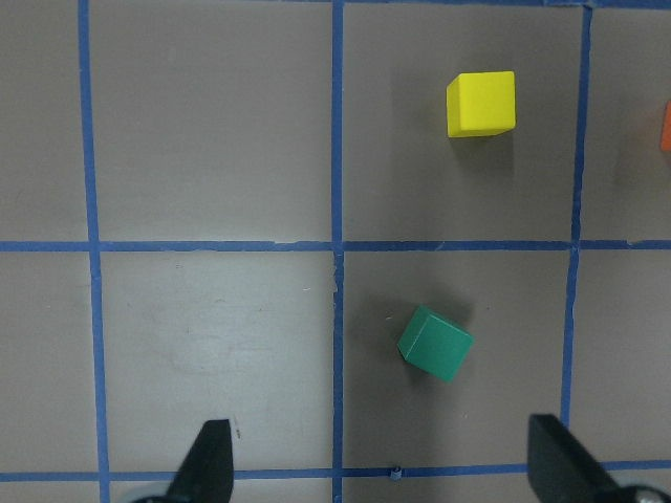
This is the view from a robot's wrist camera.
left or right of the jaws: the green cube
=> Right.
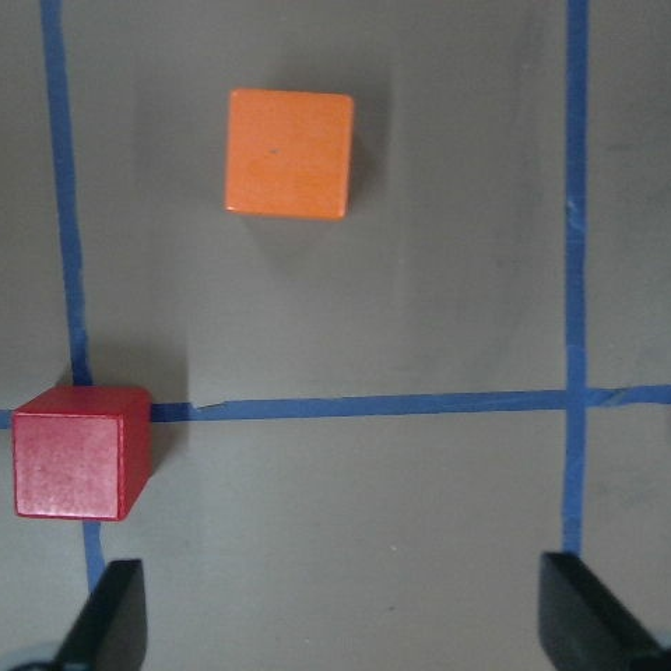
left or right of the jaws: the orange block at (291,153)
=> Left.
